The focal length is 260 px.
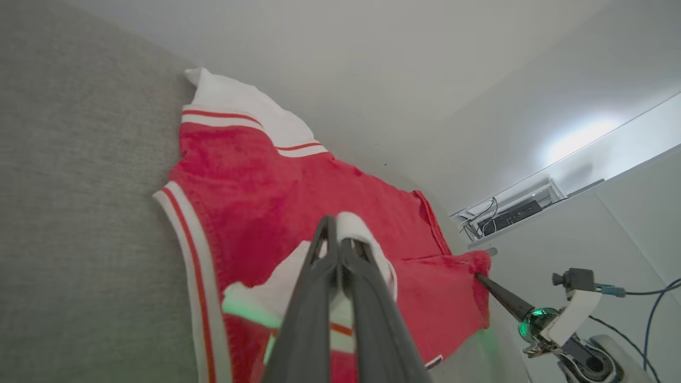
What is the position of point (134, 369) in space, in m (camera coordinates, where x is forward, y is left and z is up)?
(0.109, 0.091, -0.084)

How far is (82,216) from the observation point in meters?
0.12

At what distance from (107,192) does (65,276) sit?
0.05 m

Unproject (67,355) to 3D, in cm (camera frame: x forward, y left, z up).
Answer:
(9.5, 10.8, -7.0)

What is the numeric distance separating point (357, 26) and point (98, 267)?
1.399 ft

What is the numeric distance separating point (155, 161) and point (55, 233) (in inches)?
2.72

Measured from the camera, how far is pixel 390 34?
0.43 metres

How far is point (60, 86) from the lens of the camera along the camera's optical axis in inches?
6.06

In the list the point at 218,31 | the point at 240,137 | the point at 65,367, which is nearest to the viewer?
the point at 65,367

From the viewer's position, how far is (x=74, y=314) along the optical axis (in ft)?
0.34

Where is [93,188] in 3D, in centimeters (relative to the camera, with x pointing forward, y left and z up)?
(13.5, 13.2, -0.4)

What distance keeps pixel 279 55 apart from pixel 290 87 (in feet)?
0.21

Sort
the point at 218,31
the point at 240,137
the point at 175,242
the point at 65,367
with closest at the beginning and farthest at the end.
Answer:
1. the point at 65,367
2. the point at 175,242
3. the point at 240,137
4. the point at 218,31

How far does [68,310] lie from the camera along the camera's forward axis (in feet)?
0.34

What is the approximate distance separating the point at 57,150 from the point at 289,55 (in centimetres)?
34.1

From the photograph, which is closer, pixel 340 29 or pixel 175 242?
pixel 175 242

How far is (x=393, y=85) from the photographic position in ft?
1.70

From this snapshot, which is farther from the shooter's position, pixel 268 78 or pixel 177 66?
pixel 268 78

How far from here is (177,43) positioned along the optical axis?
0.35 metres

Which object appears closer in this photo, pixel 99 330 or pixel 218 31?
pixel 99 330

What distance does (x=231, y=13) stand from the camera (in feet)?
1.12

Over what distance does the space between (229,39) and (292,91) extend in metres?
0.13

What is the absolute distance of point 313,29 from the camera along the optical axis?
15.28 inches
